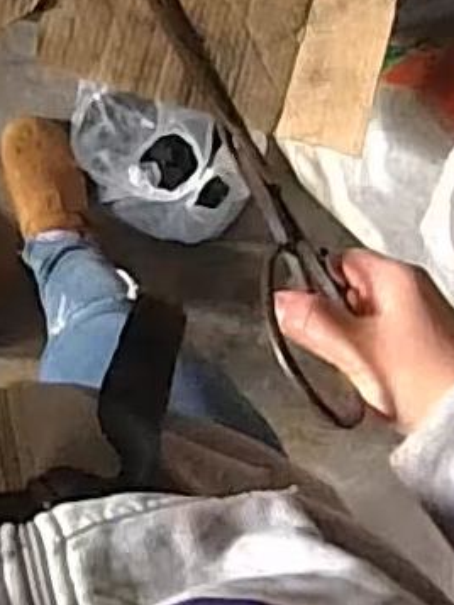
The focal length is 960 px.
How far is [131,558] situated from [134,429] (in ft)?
0.33

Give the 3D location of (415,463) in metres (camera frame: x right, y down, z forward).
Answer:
(0.082, 0.069, 0.443)

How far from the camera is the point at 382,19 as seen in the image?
85.1cm

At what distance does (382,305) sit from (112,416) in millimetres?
135

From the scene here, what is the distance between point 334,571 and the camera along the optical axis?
1.020ft

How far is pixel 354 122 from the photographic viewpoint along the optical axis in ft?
2.88

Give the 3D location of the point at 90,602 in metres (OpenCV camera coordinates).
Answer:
(-0.044, 0.094, 0.317)

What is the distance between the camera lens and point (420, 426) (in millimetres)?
439

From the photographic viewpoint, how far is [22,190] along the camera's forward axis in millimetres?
1232

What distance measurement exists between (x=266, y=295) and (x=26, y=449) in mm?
130

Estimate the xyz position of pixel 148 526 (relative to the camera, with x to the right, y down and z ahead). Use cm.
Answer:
(-2.8, 7.8, 35.1)

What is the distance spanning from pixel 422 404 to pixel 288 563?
0.15 meters

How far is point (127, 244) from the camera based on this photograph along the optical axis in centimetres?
127.5

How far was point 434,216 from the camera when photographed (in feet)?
2.88

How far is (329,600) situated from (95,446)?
0.18 m

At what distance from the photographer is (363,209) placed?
1.11 m

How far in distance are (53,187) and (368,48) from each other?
519mm

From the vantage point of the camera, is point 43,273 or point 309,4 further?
point 43,273

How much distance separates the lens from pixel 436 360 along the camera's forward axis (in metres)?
0.46
